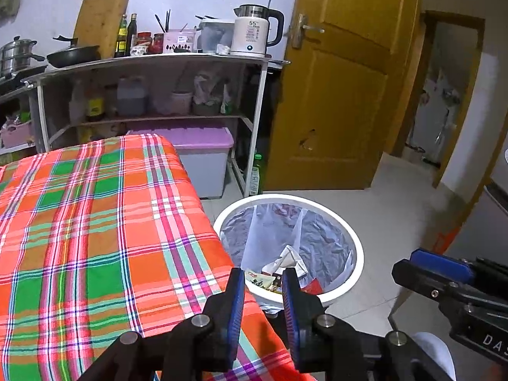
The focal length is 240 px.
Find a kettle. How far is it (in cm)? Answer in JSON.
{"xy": [249, 41], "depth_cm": 74.5}
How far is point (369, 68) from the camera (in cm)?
105.1
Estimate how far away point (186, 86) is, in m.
1.147
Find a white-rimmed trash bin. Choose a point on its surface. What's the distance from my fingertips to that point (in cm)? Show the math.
Where the fingertips would meet: at (265, 274), depth ≈ 13.1 cm
White-rimmed trash bin: at (254, 228), depth ≈ 45.9 cm
Ahead = object depth - fingertip depth = 45.9 - 13.1 = 32.8 cm
Right of the fingertips ≈ -2.2 cm
Down from the fingertips ≈ -0.5 cm
Straight-line distance = √(ahead² + right² + down²) = √(32.8² + (-2.2)² + (-0.5)²) = 32.9 cm
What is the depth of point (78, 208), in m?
0.268
